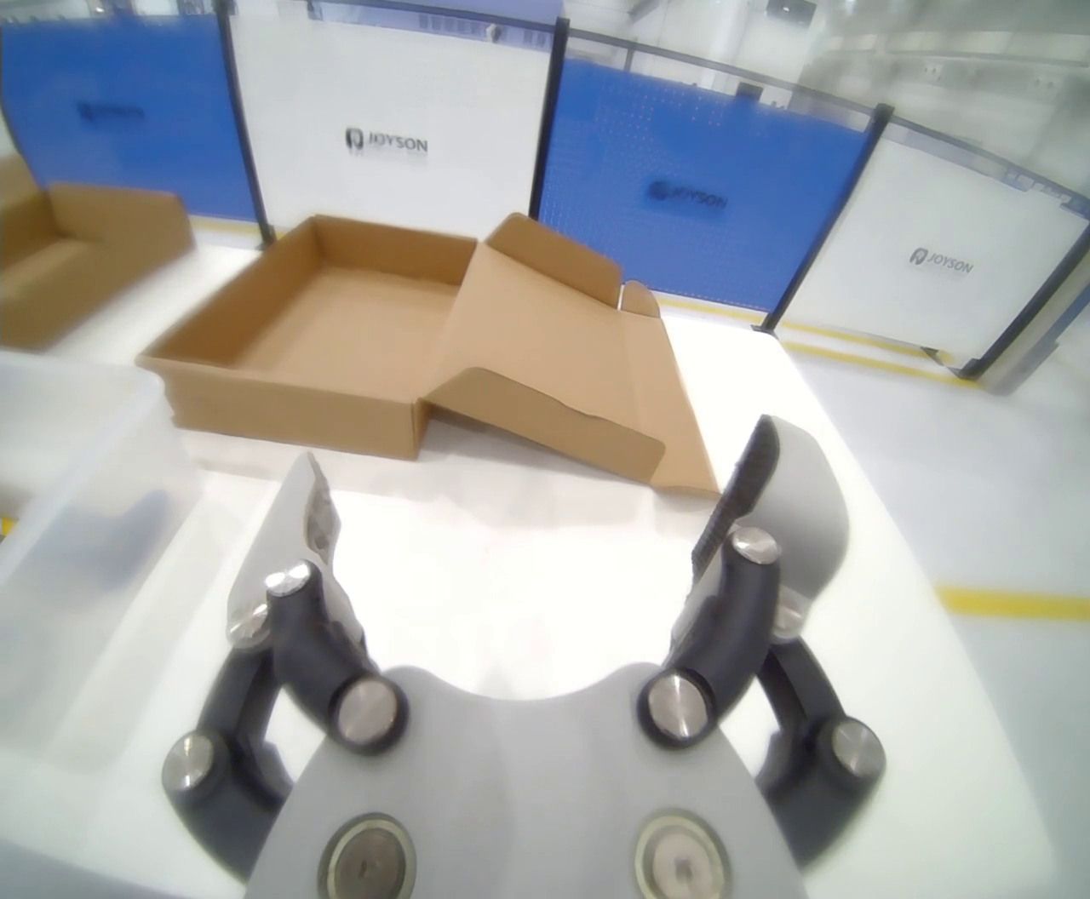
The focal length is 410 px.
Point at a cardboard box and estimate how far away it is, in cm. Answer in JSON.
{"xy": [353, 329], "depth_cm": 45.7}
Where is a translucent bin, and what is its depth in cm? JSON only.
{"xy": [96, 469], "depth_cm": 19.9}
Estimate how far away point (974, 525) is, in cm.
162.3
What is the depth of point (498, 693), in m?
0.236
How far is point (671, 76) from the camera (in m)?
1.719
